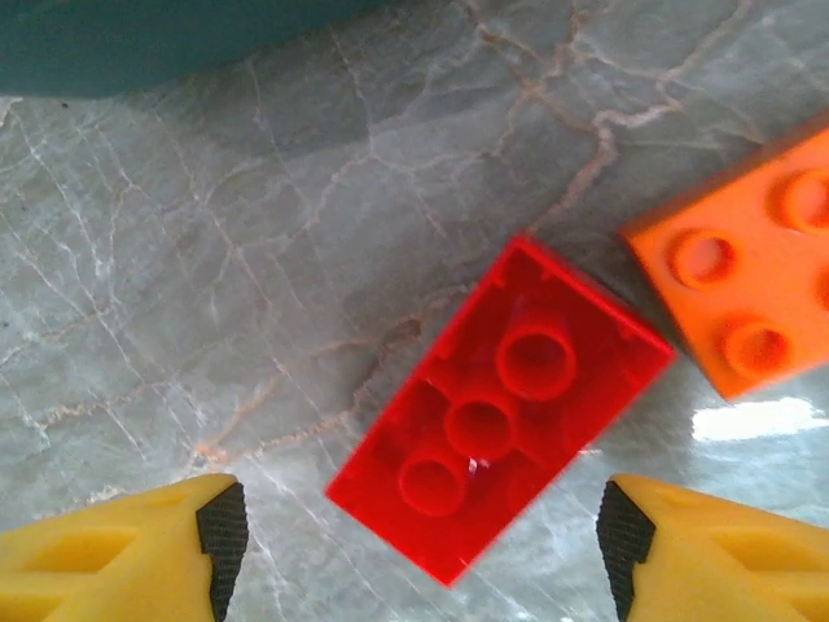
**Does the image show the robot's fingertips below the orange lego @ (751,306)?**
Yes.

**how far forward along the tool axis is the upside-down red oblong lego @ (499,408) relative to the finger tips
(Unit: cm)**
Roughly 0.7 centimetres ahead of the tips.

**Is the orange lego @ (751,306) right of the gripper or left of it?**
For the orange lego @ (751,306), it's right.

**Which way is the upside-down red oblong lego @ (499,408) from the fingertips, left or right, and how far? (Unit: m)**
Roughly 0.014 metres right.

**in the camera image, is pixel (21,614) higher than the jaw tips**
No.

